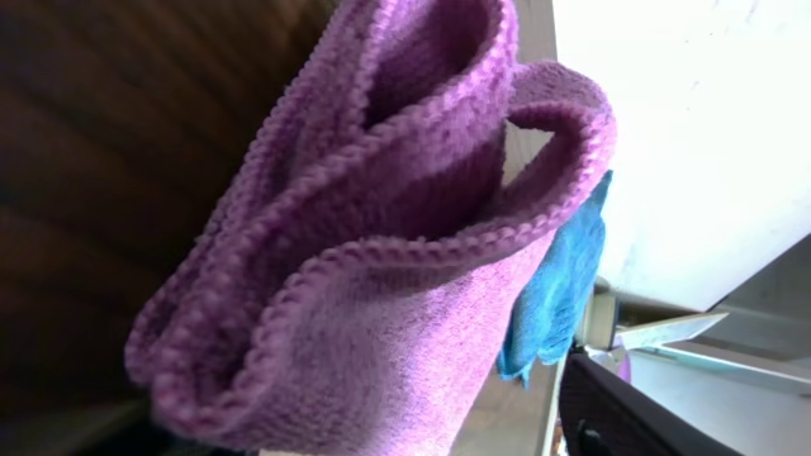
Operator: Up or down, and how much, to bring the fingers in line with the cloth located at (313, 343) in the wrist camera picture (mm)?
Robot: up: 26 mm
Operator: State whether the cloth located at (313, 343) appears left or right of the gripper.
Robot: left
